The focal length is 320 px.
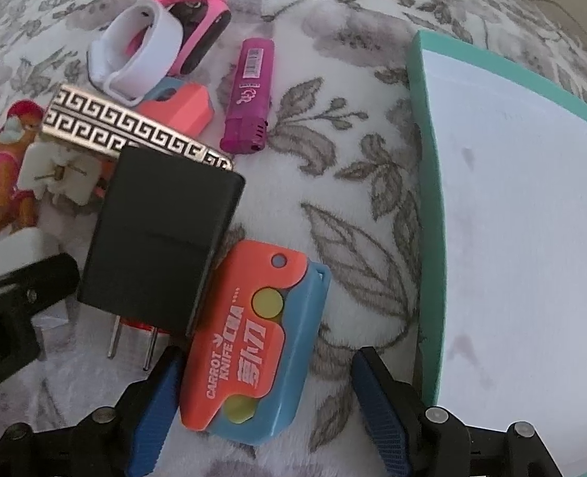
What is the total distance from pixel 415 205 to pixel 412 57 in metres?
0.084

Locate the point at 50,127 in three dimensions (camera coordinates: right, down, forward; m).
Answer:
(-0.082, -0.041, 0.083)

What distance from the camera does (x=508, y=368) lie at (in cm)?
11.4

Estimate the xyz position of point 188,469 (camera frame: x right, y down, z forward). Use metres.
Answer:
(-0.041, 0.093, 0.100)

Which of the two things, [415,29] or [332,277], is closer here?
[332,277]

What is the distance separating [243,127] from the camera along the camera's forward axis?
0.453 ft

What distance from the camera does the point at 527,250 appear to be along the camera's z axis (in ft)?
0.433

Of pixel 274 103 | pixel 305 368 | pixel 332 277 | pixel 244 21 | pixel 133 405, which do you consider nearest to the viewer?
pixel 133 405

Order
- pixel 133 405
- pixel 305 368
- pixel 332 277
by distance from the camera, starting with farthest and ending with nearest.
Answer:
pixel 332 277
pixel 305 368
pixel 133 405

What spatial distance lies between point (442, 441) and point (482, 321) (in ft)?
0.253

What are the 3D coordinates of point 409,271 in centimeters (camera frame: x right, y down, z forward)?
(5.0, 1.3, 13.0)

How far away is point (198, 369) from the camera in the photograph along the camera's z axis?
0.314 feet

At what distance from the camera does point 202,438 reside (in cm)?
10.5

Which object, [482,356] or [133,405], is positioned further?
[482,356]

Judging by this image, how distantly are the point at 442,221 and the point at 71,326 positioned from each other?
160 millimetres

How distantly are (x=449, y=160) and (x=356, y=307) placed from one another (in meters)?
0.088

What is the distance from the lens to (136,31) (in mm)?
137

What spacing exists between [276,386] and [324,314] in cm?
3.8

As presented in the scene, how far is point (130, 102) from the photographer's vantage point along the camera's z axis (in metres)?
0.129

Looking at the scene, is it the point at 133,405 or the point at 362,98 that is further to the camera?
the point at 362,98

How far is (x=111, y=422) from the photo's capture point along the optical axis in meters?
0.062

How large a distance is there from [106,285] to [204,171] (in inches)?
1.71

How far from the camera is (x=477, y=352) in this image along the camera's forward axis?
117 mm
